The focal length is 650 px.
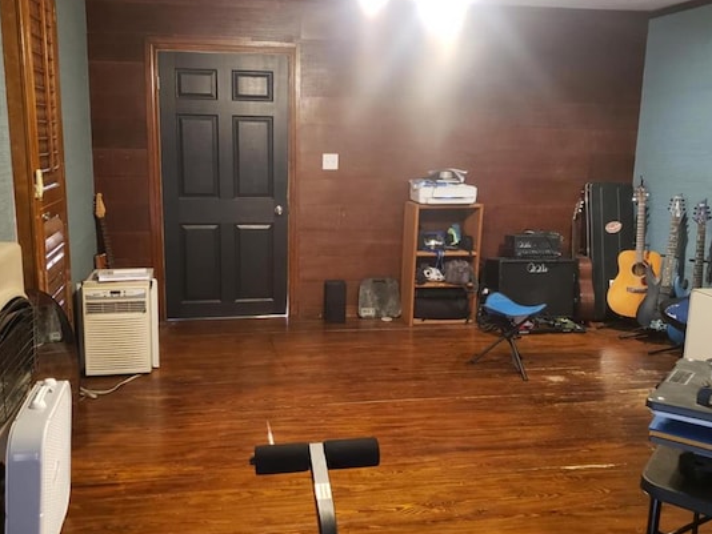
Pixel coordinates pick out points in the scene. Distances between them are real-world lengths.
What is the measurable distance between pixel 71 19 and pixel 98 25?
45 cm

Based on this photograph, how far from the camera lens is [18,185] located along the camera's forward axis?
269 cm

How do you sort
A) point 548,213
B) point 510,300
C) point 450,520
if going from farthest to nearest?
point 548,213 > point 510,300 > point 450,520

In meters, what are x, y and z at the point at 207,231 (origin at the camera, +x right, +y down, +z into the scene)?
(-1.10, -0.27, 4.73)

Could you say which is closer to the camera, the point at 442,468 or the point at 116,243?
the point at 442,468

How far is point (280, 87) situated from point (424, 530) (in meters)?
3.29

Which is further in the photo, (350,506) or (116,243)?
(116,243)

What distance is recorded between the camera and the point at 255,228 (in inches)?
189

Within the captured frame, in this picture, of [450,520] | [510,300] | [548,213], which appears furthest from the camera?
[548,213]

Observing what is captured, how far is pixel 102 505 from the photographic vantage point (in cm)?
246

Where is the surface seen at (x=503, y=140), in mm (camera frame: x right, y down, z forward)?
(1146, -988, 5067)

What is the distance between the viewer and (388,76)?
481 cm

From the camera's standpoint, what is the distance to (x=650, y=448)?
10.1 ft

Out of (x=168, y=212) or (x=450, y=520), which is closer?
(x=450, y=520)

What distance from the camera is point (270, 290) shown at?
494 cm

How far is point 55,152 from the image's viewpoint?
316cm

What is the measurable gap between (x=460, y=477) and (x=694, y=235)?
10.0 ft

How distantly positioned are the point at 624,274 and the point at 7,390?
433 cm

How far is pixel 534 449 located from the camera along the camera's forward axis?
119 inches

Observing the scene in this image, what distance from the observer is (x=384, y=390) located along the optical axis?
366 centimetres

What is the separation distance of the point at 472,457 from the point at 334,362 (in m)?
1.34

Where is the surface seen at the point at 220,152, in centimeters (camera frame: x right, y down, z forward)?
(-98, -83, 464)

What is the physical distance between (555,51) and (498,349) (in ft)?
7.72
